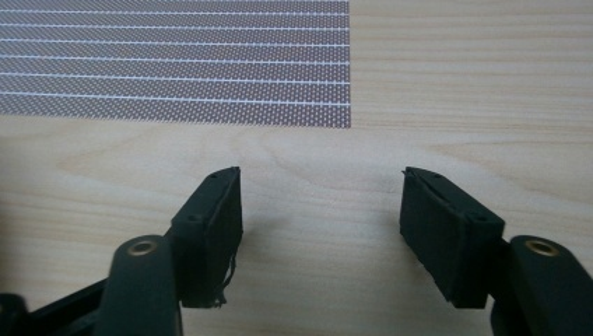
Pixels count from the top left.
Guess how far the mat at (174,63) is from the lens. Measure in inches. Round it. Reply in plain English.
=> Along the camera's viewing axis, the mat at (174,63) is 6 in out.
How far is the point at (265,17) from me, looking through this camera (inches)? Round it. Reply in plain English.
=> The distance between the lens and the point at (265,17) is 7 in.
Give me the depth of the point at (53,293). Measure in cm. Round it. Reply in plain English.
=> Looking through the camera, the point at (53,293) is about 10 cm away.
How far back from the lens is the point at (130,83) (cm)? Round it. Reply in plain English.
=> In camera coordinates, the point at (130,83) has a depth of 15 cm.
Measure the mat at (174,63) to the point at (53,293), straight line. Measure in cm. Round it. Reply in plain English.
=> A string stretched from the mat at (174,63) to the point at (53,293) would measure 11 cm.
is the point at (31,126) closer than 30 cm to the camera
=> Yep.
